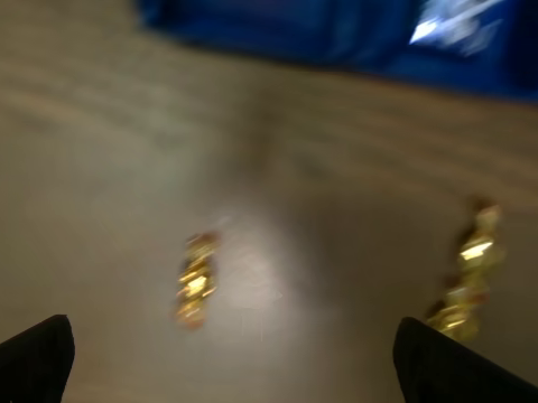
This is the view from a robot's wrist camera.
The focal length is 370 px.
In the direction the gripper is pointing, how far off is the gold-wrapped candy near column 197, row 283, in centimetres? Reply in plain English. Counting only the direction the gripper points, the gold-wrapped candy near column 197, row 283 is ahead of the jaw tips by 11.2 centimetres.
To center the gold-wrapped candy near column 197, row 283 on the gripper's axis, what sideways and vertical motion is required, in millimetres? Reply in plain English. Aligning the claw with the gold-wrapped candy near column 197, row 283 in the gripper frame takes 28 millimetres left and 84 millimetres down.
